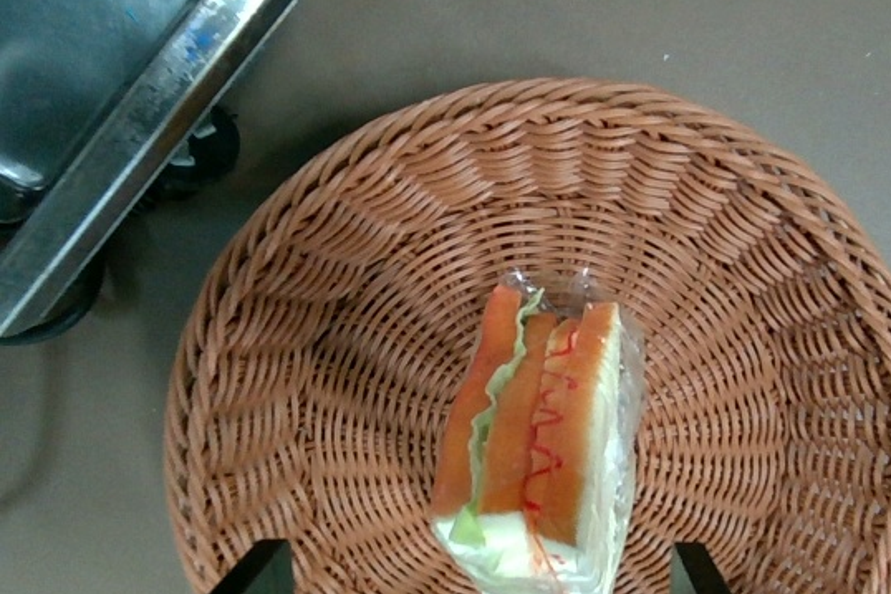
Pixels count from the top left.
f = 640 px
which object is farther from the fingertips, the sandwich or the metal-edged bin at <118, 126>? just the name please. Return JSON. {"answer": "metal-edged bin"}
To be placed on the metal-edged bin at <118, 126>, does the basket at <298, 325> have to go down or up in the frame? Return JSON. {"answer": "up"}
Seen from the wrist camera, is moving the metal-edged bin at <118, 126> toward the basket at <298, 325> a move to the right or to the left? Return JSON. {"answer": "right"}
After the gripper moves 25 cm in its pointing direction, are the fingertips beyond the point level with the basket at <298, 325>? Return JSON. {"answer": true}
